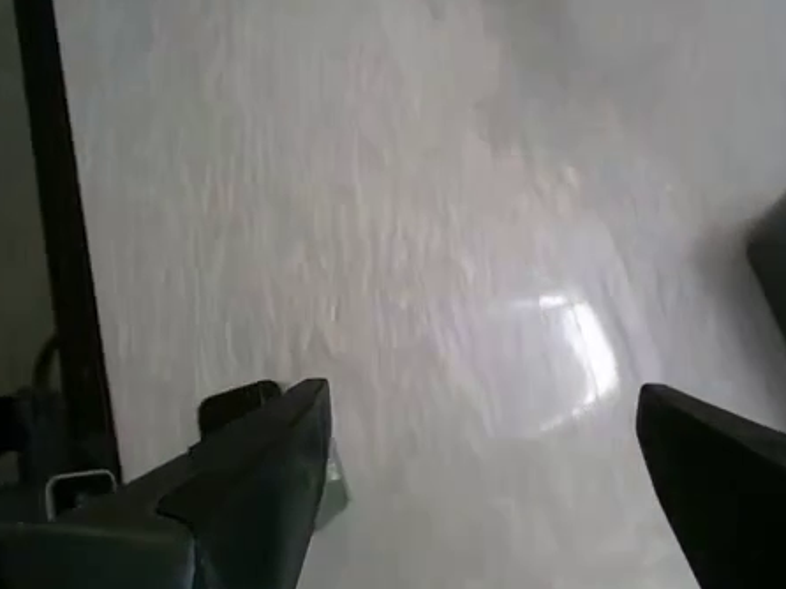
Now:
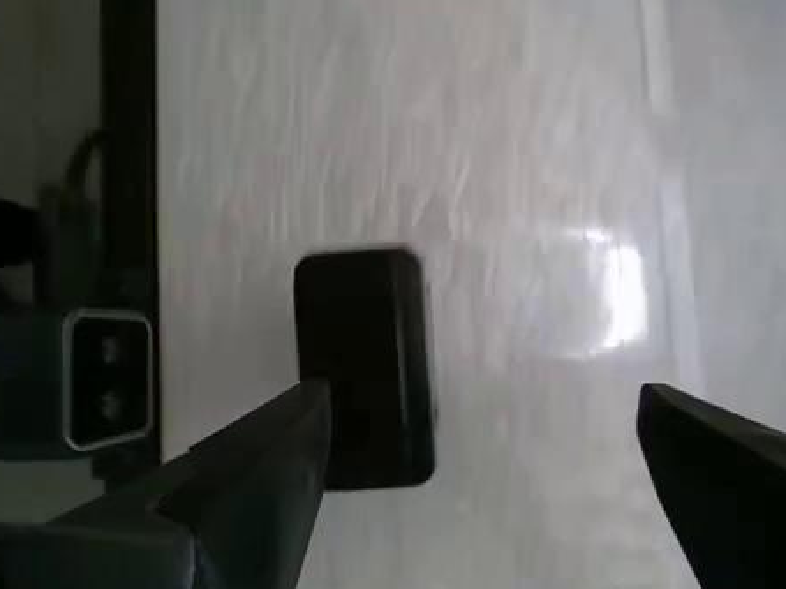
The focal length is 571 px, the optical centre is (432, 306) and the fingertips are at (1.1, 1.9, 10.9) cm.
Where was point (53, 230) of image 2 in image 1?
[29, 422]
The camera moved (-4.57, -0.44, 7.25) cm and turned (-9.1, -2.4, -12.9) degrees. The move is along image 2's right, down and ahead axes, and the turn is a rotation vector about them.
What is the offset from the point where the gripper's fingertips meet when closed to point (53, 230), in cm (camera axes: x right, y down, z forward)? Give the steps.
Same point in image 1: (29, 422)
Lens distortion: small, but there's too little parallax to triangulate reliably
Estimated depth ≈ 19.0 cm
Right of the camera ≈ -12.8 cm
Down from the camera ≈ -2.6 cm
From the fingertips = (right, down, depth) - fingertips = (-12.8, -2.6, 19.0) - (1.1, 1.9, 10.9) = (-13.9, -4.5, 8.1) cm
Would closing now pinch that exact spot? no
